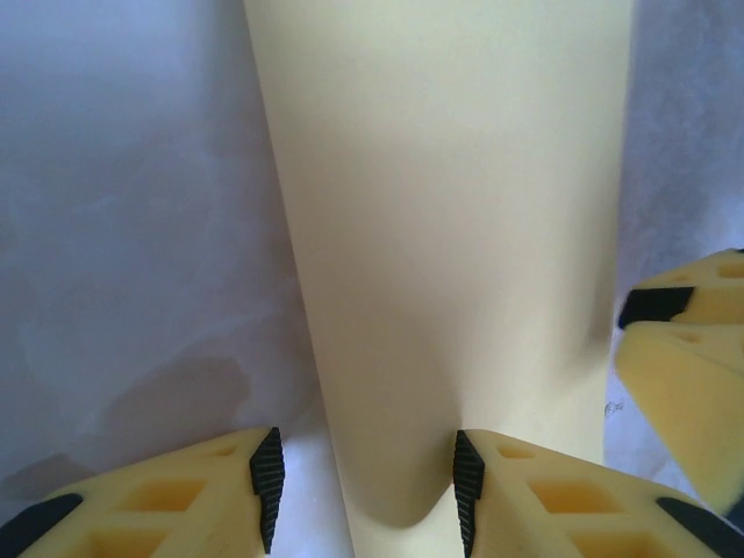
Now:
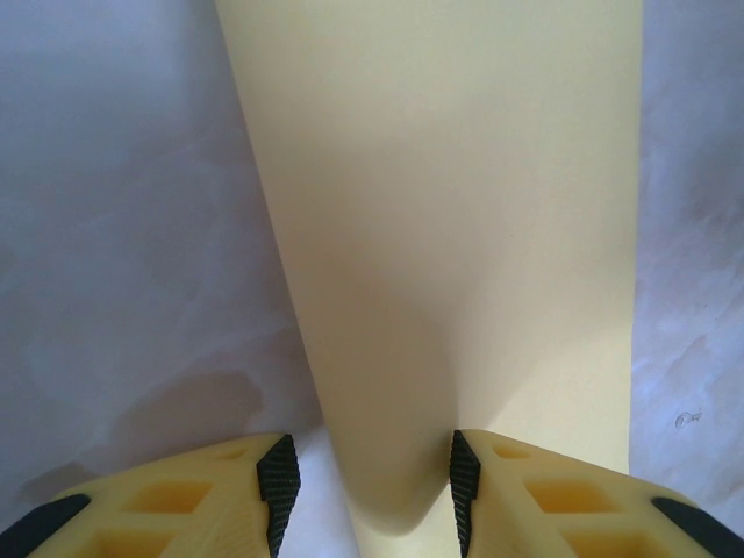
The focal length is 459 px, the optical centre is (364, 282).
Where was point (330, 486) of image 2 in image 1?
[311, 476]
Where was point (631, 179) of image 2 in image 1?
[559, 190]
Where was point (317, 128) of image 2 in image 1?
[304, 129]
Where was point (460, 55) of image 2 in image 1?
[422, 75]
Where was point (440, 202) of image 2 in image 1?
[407, 202]
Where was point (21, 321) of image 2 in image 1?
[17, 301]
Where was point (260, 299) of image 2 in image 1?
[251, 286]
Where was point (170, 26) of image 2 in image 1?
[178, 28]
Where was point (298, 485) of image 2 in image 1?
[283, 475]
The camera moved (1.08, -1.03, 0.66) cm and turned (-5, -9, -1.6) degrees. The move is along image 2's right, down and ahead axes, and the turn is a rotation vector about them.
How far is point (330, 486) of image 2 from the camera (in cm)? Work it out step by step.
Match in image 1: (311, 476)
Lens distortion: small
Corrected for the turn = (311, 476) rotated by (5, 9, 1.6) degrees = (379, 429)
Parallax in y = 429 − 486 = -57 px
Pixels from centre = 429 − 282 = 147 px
Depth = (focal length × move down − pixels from centre × move ahead) ÷ parallax = (459 × (-1.03) − 147 × 0.66) ÷ (-57) = (-472.77 − 97.02) ÷ (-57) = -569.79 ÷ (-57) = 10.0 cm
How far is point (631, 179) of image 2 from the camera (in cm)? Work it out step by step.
Match in image 1: (559, 190)
Lens distortion: small
Corrected for the turn = (559, 190) rotated by (5, 9, 1.6) degrees = (660, 145)
Parallax in y = 145 − 179 = -34 px
Pixels from centre = 145 − 282 = -137 px
Depth = (focal length × move down − pixels from centre × move ahead) ÷ parallax = (459 × (-1.03) − (-137) × 0.66) ÷ (-34) = (-472.77 − (-90.42)) ÷ (-34) = -382.35 ÷ (-34) = 11.2 cm
